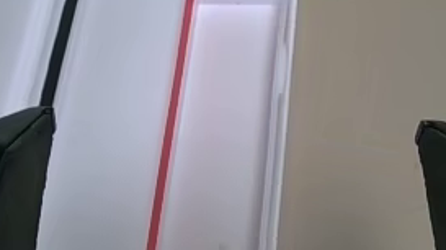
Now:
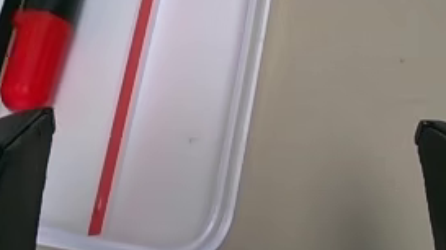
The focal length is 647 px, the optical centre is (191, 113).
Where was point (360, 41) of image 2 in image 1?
[376, 148]
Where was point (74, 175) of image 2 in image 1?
out of view
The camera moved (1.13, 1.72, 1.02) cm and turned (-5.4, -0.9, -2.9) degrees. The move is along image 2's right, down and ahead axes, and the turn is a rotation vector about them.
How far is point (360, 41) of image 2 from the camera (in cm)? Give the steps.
Same point in image 1: (376, 148)
Lens distortion: small
With the camera's turn undone = (376, 148) rotated by (5.4, 0.9, 2.9) degrees = (386, 97)
Parallax in y = 97 - 41 = 56 px
Pixels from centre = 97 - 113 = -16 px
Depth = (focal length * move down - pixels from centre * move ahead) / parallax = (647 * 1.72 - (-16) * 1.02) / 56 = (1112.84 - (-16.32)) / 56 = 1129.16 / 56 = 20.2 cm
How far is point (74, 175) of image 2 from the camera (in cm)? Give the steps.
Same point in image 1: out of view, so can't triangulate
Depth by eye: about 19.9 cm
